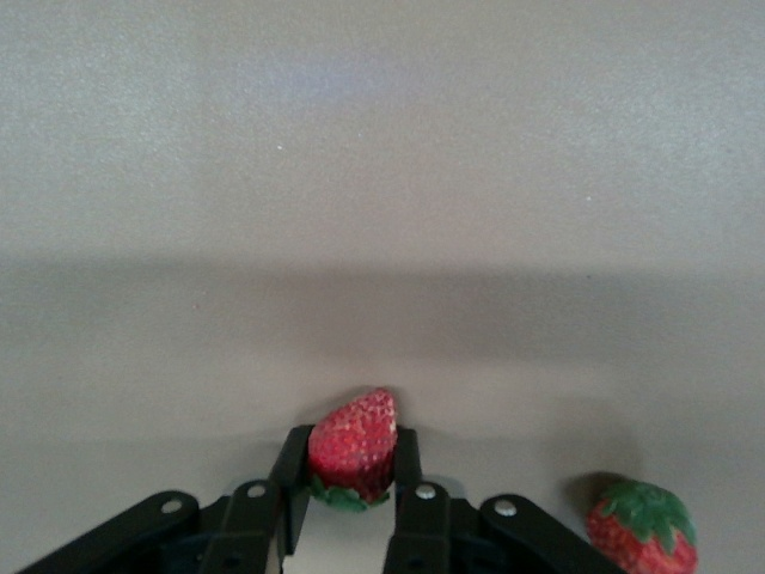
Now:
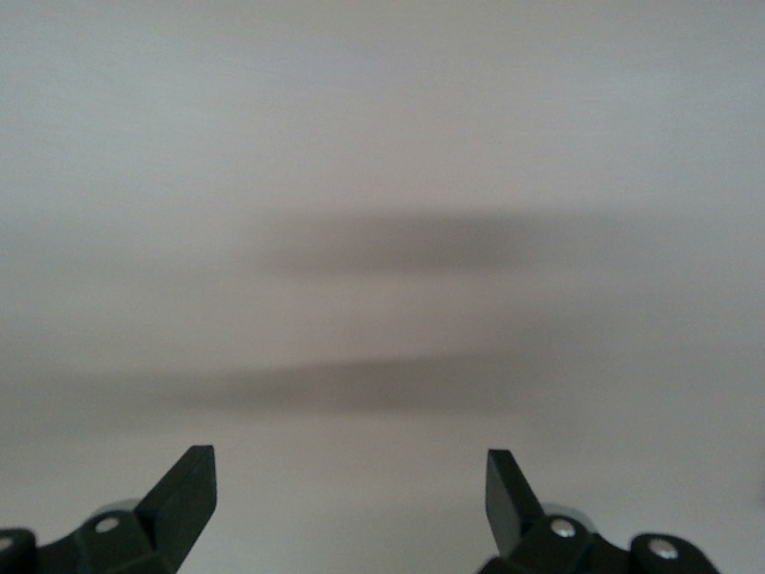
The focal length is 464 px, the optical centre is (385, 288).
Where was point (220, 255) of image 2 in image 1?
out of view
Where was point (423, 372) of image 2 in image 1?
out of view
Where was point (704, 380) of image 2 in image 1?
[397, 294]
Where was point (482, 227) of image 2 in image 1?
out of view
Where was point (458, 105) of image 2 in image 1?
out of view
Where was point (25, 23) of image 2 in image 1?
out of view
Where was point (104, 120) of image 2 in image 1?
out of view
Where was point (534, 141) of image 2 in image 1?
out of view
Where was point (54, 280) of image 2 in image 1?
out of view
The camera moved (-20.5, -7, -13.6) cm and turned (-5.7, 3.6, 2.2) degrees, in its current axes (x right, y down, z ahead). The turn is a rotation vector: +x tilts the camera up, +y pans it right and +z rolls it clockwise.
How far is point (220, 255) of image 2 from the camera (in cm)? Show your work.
In image 1: out of view, so can't triangulate
Depth ≈ 23.0 cm
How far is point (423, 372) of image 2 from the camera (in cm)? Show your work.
In image 1: out of view, so can't triangulate
Depth ≈ 26.1 cm
